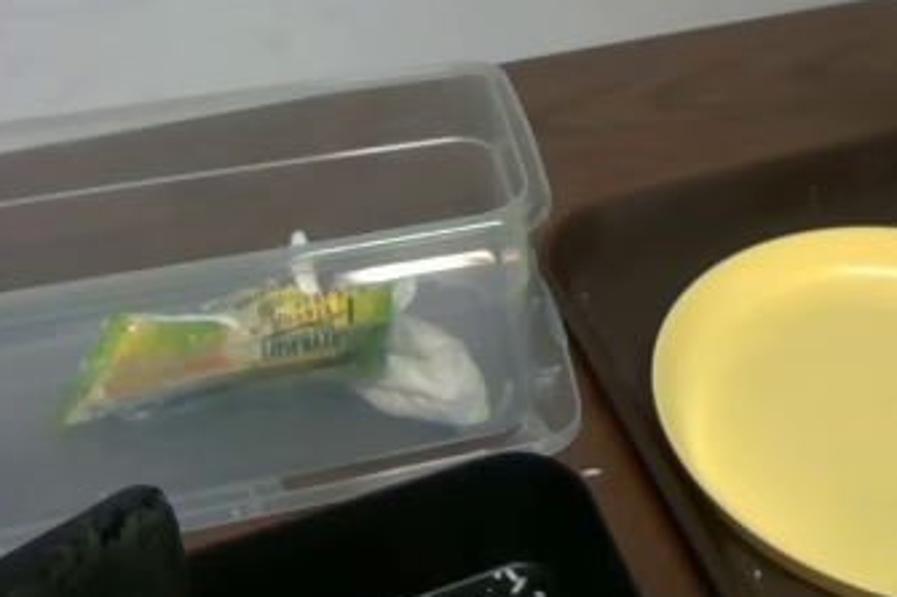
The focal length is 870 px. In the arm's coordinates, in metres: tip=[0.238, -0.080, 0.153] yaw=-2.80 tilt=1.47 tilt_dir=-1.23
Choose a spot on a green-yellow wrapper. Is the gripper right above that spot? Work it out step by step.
Green-yellow wrapper: at (161, 354)
Where the gripper would land: below the picture
Error right in the picture ~ -0.164 m
Error up in the picture ~ 0.193 m
Picture right, in the arm's axes = (cos(yaw), sin(yaw)) = (cos(-2.80), sin(-2.80)) = (-0.942, -0.335)
Picture up, in the arm's axes = (-sin(yaw), cos(yaw)) = (0.335, -0.942)
Move = error right * picture right + error up * picture up = -0.164 * (-0.942, -0.335) + 0.193 * (0.335, -0.942) = (0.219, -0.127) m
Target = tip + move = (0.238, -0.080) + (0.219, -0.127) = (0.457, -0.207) m
Distance to move = sqrt(0.219**2 + (-0.127)**2) = 0.253 m
Lined up (within 0.02 m)? 0.253 >= 0.02, so no
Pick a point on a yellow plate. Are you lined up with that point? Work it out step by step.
Yellow plate: at (895, 365)
Where the gripper would land: below the picture
Error right in the picture ~ 0.120 m
Error up in the picture ~ 0.194 m
Picture right, in the arm's axes = (cos(yaw), sin(yaw)) = (cos(-2.80), sin(-2.80)) = (-0.942, -0.335)
Picture up, in the arm's axes = (-sin(yaw), cos(yaw)) = (0.335, -0.942)
Move = error right * picture right + error up * picture up = 0.120 * (-0.942, -0.335) + 0.194 * (0.335, -0.942) = (-0.048, -0.223) m
Target = tip + move = (0.238, -0.080) + (-0.048, -0.223) = (0.190, -0.303) m
Distance to move = sqrt((-0.048)**2 + (-0.223)**2) = 0.228 m
Lined up (within 0.02 m)? 0.228 >= 0.02, so no
